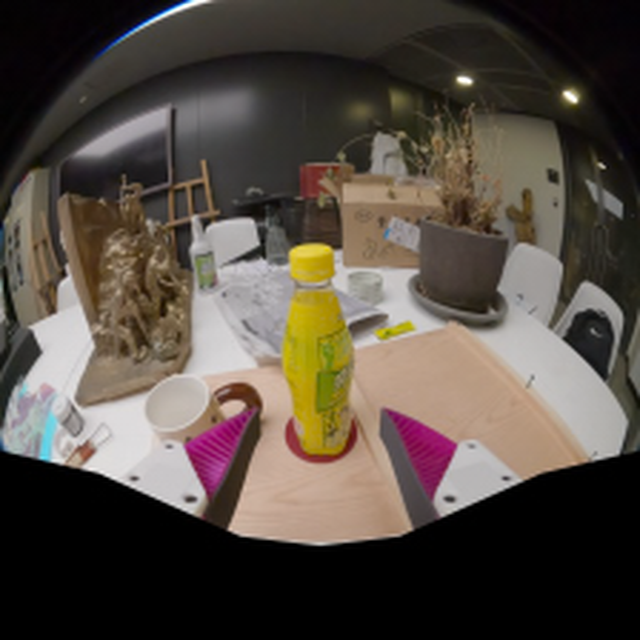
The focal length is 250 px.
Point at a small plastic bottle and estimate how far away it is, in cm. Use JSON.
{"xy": [315, 344], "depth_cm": 18.0}
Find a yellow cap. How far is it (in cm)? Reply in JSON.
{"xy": [310, 264], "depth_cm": 15.8}
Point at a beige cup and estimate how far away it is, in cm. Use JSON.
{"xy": [178, 407], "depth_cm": 26.0}
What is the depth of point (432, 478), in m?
0.08
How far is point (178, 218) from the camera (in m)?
1.90
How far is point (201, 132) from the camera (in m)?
1.58
